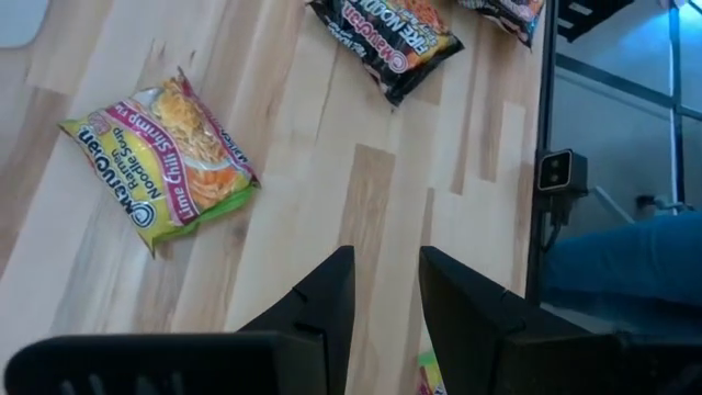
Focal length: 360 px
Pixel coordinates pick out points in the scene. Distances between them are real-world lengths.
The Euclidean distance from the spot at column 71, row 209 to the spot at column 479, row 292 measures 0.351 m.
From where the picture was taken, the spot at column 71, row 209 is about 0.300 m away.
The distance between the camera and the spot at column 248, row 88 comes out to 0.362 m.
The range from the camera to the spot at column 462, row 168 is 0.418 m.
The range from the camera to the spot at column 142, row 317 is 0.302 m.
Relative to the camera, the spot at column 294, row 268 sits at a depth of 0.345 m.
Of the spot at column 479, row 292 and the spot at column 434, row 25, the camera is farther from the spot at column 434, row 25.
The Euclidean distance from the spot at column 462, row 168 to the spot at column 434, row 25 measures 0.163 m.
